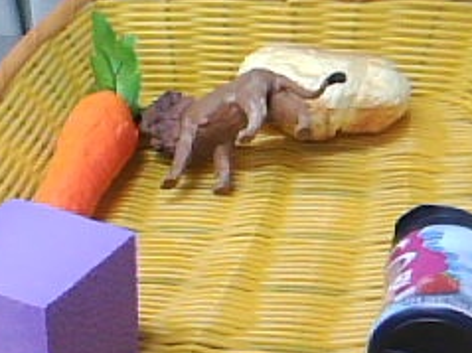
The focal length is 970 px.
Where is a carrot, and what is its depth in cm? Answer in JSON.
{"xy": [95, 142], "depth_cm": 50.6}
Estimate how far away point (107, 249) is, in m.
0.360
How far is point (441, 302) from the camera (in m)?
0.341
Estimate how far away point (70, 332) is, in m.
0.341
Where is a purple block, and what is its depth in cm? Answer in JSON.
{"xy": [30, 290], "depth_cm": 33.5}
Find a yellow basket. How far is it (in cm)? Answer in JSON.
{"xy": [259, 279], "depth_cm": 44.8}
